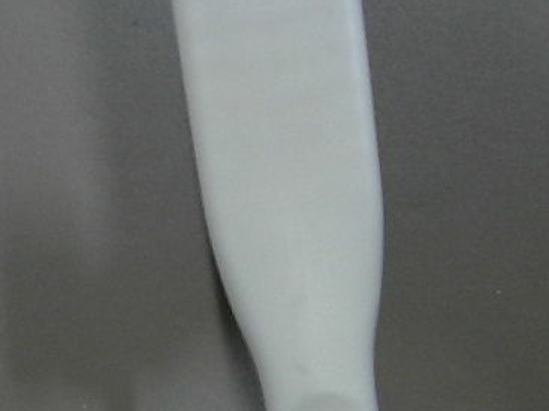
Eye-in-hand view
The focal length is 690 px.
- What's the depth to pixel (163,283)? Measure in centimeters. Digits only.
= 19.5
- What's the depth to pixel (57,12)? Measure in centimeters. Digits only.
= 19.7
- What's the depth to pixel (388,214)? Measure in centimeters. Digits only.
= 19.8
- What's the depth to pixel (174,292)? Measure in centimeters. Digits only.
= 19.4
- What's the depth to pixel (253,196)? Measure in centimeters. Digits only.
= 16.3
